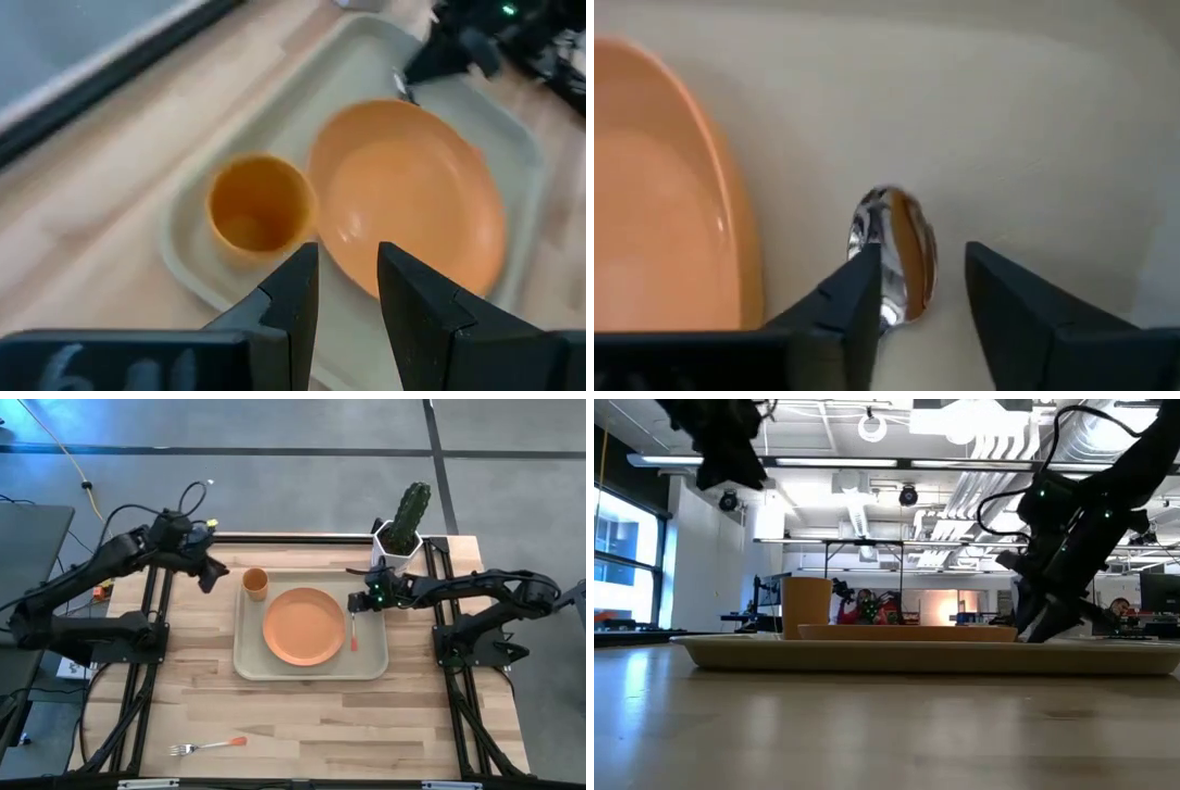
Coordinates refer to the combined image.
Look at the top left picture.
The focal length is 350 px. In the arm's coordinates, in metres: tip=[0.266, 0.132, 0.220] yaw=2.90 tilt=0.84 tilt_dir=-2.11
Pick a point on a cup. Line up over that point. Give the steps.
Cup: at (255, 206)
Where the gripper would land: (252, 329)
Gap right in the image ≈ -0.009 m
Gap up in the image ≈ 0.103 m
Image right, in the arm's axes = (cos(yaw), sin(yaw)) = (cos(2.90), sin(2.90)) = (-0.971, 0.239)
Image up, in the arm's axes = (-sin(yaw), cos(yaw)) = (-0.239, -0.971)
Move = gap right · image right + gap up · image up = -0.009 · (-0.971, 0.239) + 0.103 · (-0.239, -0.971) = (-0.016, -0.102) m
Target = tip + move = (0.266, 0.132) + (-0.016, -0.102) = (0.250, 0.030) m
Length of the move = √((-0.016)² + (-0.102)²) = 0.103 m
Already lined up (within 0.02 m)? 0.103 ≥ 0.02, so no
